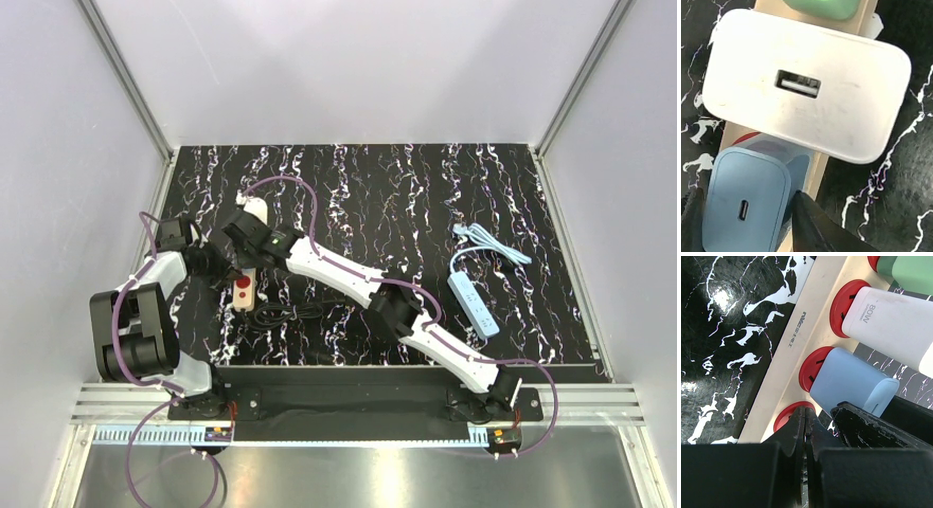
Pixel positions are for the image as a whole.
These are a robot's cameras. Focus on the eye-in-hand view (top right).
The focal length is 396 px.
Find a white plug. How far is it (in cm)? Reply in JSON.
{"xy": [803, 86], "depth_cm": 10.9}
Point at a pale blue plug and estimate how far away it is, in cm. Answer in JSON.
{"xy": [751, 229], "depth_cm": 13.4}
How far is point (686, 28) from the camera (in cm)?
21.2
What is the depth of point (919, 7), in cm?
17.2
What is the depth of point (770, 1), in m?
0.167
